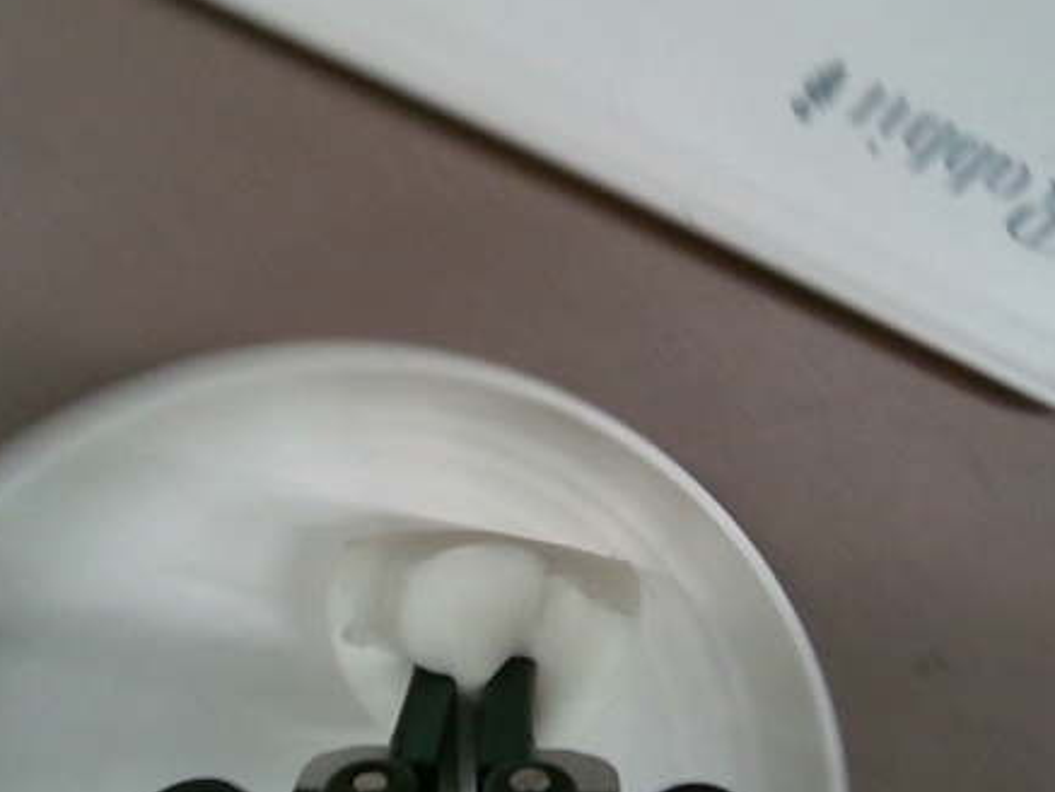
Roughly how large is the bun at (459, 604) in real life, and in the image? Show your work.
True size ≈ 2.6 cm
Edge pixels: (401, 580), (532, 636)
Size in pixels = √((532 − 401)² + (636 − 580)²) = 142 px
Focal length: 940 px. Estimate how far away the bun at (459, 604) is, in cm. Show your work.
Distance from the camera = focal length × true size / size in pixels = 940 × 2.6 / 142 = 17.2 cm
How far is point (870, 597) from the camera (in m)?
0.21
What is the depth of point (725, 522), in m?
0.19
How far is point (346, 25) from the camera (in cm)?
19.1
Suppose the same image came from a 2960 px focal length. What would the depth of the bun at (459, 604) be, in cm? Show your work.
Distance from the camera = focal length × true size / size in pixels = 2960 × 2.6 / 142 = 54.2 cm
